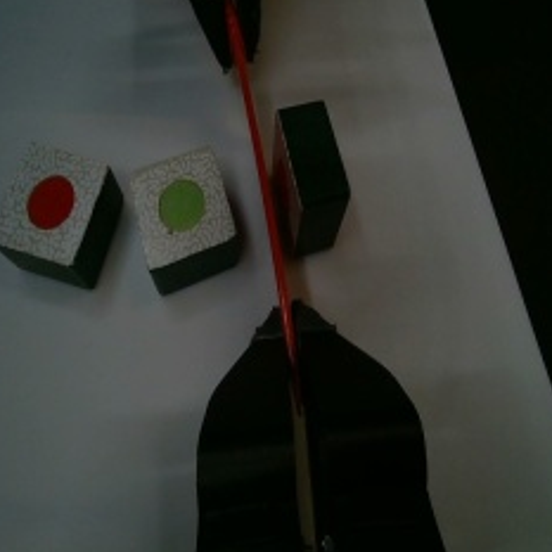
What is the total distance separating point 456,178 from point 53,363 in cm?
18.5

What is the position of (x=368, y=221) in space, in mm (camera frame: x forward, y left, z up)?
(164, -42, 18)

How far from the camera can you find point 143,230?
0.448 feet

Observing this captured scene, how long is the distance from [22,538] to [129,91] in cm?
14.5

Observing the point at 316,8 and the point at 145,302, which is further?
the point at 316,8

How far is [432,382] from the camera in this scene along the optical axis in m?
0.15

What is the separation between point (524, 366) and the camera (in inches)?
5.89

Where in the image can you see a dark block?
(313, 178)

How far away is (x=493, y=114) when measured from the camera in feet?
0.59

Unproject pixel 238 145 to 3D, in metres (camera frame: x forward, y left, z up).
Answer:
(0.171, 0.018, 0.046)

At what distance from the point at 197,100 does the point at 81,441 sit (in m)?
0.12

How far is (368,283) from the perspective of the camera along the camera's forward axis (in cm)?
15.6

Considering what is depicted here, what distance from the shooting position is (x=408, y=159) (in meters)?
0.17

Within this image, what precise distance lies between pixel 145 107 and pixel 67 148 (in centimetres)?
3.8

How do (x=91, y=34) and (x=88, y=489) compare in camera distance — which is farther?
(x=91, y=34)

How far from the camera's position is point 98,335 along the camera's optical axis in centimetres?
14.5

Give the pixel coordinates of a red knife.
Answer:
(266, 181)

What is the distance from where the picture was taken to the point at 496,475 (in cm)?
13.8
